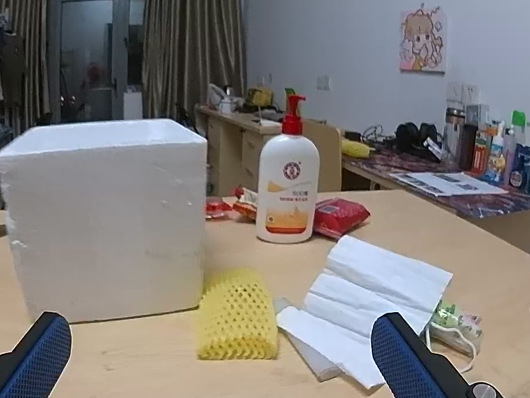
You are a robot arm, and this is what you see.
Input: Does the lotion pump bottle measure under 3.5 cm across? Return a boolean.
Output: false
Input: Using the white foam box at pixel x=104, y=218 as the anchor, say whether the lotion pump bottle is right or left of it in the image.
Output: right
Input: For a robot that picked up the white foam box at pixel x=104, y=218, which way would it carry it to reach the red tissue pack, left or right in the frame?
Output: right
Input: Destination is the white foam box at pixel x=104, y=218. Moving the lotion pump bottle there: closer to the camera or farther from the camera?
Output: closer
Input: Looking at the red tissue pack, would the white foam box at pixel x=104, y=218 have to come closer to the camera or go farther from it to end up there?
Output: farther
